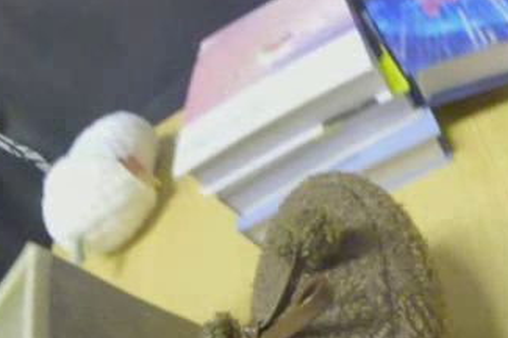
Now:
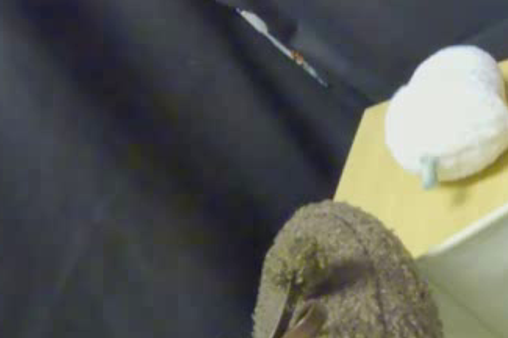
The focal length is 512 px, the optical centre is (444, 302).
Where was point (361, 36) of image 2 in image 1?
[56, 117]
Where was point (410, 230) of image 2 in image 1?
hidden
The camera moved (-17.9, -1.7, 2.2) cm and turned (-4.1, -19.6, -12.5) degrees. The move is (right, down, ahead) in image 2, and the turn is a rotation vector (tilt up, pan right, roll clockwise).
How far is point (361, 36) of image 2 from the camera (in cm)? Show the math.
In image 1: (56, 117)
Lens distortion: too large to triangulate
Depth ≈ 74.2 cm
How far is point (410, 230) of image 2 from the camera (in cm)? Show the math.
In image 1: hidden, so can't triangulate
Depth ≈ 54.7 cm
